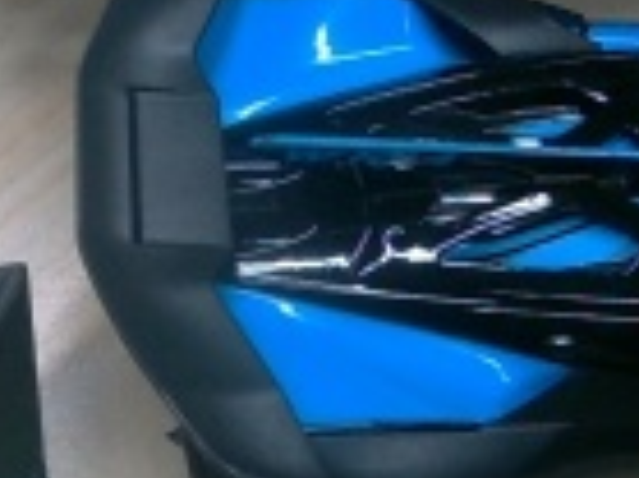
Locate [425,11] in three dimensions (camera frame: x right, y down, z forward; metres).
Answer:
(0.010, -0.022, 0.099)

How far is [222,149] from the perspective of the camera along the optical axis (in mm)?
85

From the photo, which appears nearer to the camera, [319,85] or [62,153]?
[319,85]

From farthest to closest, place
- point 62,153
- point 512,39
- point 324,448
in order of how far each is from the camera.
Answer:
point 62,153, point 512,39, point 324,448

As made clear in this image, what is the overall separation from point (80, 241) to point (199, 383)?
0.015 m

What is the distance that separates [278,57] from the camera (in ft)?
0.306

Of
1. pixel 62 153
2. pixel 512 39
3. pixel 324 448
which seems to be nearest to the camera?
pixel 324 448

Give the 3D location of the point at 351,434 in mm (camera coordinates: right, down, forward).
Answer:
(2, 15, 78)

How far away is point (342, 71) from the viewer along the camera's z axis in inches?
3.70

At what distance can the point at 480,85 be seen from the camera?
95mm

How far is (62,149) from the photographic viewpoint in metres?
0.128

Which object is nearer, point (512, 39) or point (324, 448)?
point (324, 448)

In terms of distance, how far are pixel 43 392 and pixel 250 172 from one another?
0.042 m

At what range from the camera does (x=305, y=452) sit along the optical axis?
3.01 inches

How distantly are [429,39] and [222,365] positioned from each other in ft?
0.130

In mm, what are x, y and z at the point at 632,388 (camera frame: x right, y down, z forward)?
(27, 13, 86)

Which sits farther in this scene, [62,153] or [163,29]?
[62,153]

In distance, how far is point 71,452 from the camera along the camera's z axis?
0.108 meters

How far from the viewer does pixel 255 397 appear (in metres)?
0.077

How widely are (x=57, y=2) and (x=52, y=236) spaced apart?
0.038m

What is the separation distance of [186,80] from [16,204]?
0.145 feet

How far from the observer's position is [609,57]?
0.324 feet

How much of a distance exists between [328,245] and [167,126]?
0.017 meters
